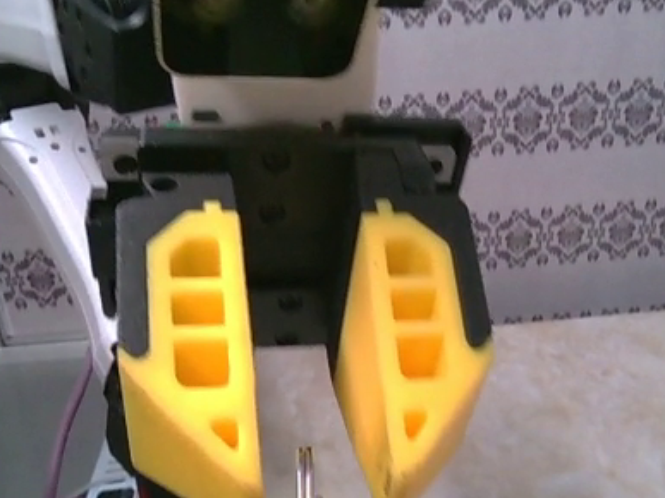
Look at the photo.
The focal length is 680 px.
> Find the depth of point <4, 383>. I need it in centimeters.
66.1 centimeters
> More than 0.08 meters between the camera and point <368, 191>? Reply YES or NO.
YES
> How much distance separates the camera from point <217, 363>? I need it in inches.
5.2 inches
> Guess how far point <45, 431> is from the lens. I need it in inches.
22.9 inches
